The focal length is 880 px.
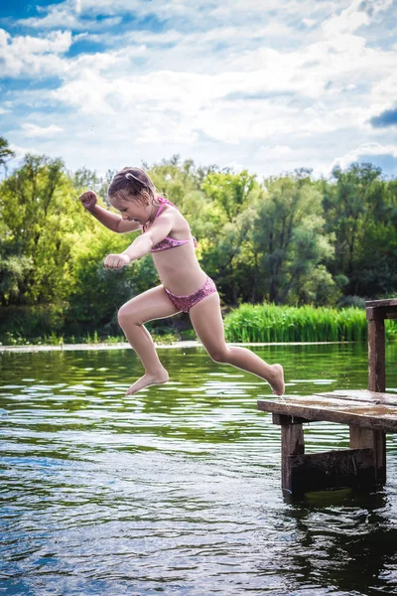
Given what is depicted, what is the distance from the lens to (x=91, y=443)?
10680 millimetres

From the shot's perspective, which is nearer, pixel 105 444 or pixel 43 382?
pixel 105 444

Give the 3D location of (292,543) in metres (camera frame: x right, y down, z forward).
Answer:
(0.69, 1.79, 6.42)

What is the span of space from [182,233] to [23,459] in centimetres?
528

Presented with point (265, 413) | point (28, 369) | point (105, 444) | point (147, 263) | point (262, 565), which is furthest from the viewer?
point (147, 263)

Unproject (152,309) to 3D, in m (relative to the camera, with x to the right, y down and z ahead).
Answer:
(-0.28, 0.07, 5.36)

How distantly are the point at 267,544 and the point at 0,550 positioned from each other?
1920mm

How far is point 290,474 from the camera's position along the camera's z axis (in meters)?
7.98

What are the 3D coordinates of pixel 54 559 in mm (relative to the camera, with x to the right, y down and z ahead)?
(-994, 1801, 6055)

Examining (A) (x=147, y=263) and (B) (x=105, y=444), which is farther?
(A) (x=147, y=263)

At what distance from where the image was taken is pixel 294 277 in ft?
184

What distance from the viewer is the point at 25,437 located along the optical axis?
11.2 meters

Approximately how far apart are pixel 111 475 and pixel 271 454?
79.6 inches

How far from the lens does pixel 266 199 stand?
185 ft

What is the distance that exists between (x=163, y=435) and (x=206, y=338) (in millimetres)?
5992

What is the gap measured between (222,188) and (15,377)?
4765 cm

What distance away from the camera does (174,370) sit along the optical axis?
69.5 feet

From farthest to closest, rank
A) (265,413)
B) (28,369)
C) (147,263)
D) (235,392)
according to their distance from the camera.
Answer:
(147,263), (28,369), (235,392), (265,413)

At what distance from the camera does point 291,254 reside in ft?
183

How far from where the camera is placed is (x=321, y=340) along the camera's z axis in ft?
111

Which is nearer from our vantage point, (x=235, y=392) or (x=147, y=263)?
(x=235, y=392)

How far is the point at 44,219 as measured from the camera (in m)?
53.9

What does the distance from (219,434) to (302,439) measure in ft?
10.5
